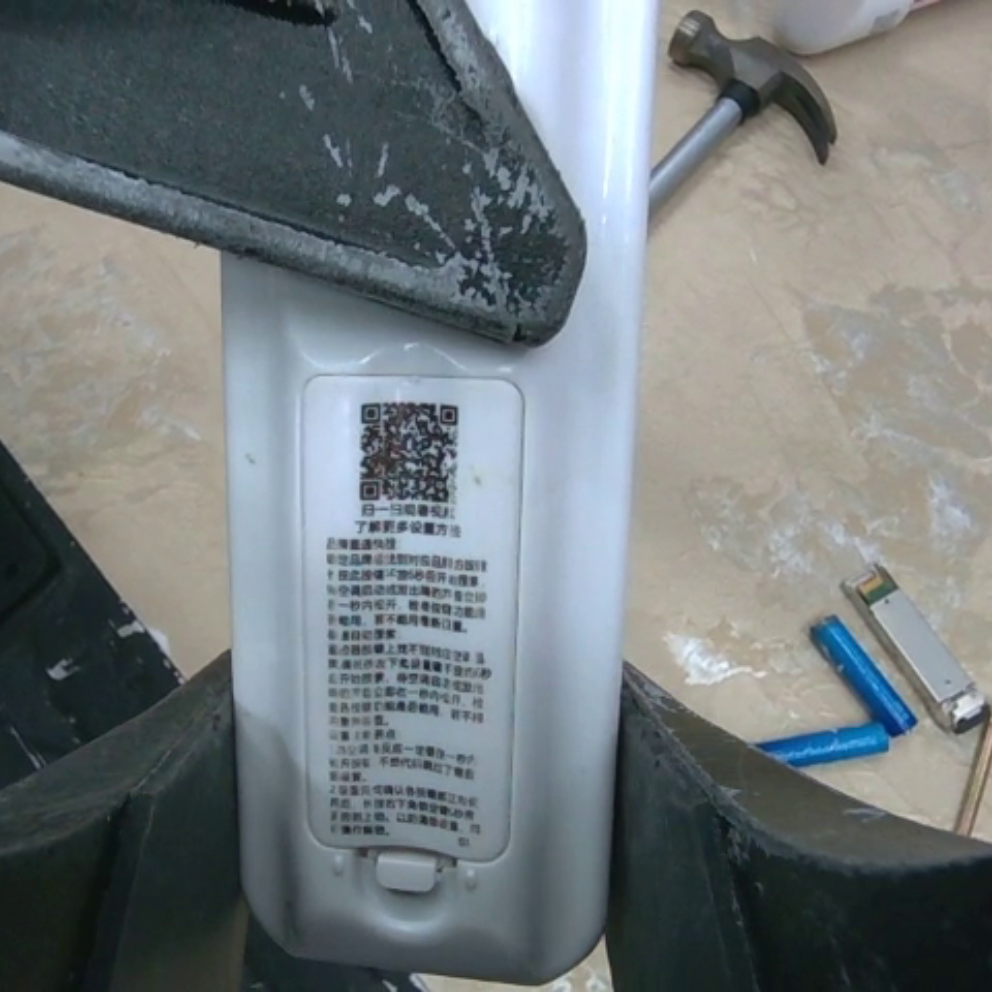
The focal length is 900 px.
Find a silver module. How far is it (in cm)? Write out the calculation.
Location: (947, 691)
Edge pixels: (863, 573), (972, 726)
Apparent size = sqrt((972 - 863)^2 + (726 - 573)^2) = 188 px
Real size: about 5.7 cm
Depth = focal length * real size / apparent size = 900 * 5.7 / 188 = 27.3 cm
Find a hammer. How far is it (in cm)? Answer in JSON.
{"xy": [759, 73], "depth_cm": 35.2}
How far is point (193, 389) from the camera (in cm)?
36.2
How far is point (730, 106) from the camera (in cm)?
35.4
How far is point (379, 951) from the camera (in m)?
0.110
